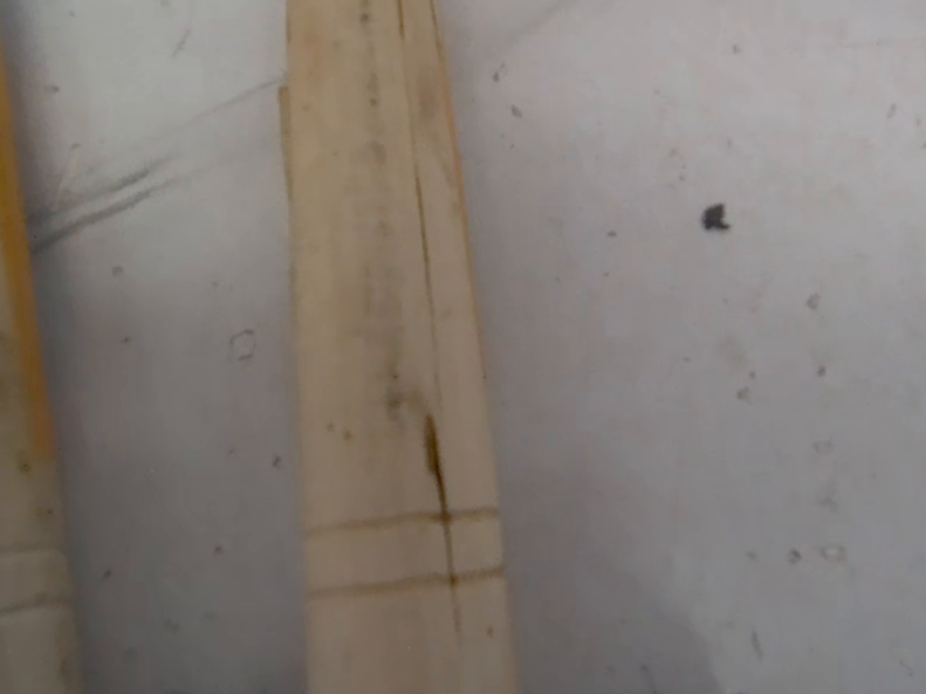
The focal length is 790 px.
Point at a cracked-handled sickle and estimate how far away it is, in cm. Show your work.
Location: (411, 647)
Endpoints: (294, 320), (474, 304)
Span in the image = √((474 - 294)² + (320 - 304)²) = 181 px
True span ≈ 2.1 cm
Depth = focal length × true span / span in the image = 790 × 2.1 / 181 = 9.2 cm
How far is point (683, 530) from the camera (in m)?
0.104
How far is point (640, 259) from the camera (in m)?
0.113
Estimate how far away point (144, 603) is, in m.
0.102
